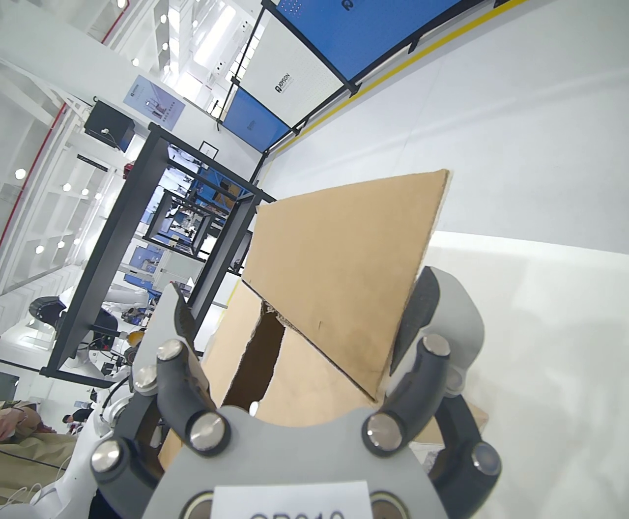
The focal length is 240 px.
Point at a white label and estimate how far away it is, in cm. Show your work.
Location: (326, 500)
Endpoints: (213, 500), (369, 500)
Apparent size = 369 − 213 = 156 px
Real size ≈ 3.2 cm
Depth = focal length × real size / apparent size = 240 × 3.2 / 156 = 4.9 cm
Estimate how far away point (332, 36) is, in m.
2.001
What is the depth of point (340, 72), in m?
2.341
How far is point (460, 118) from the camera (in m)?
1.214
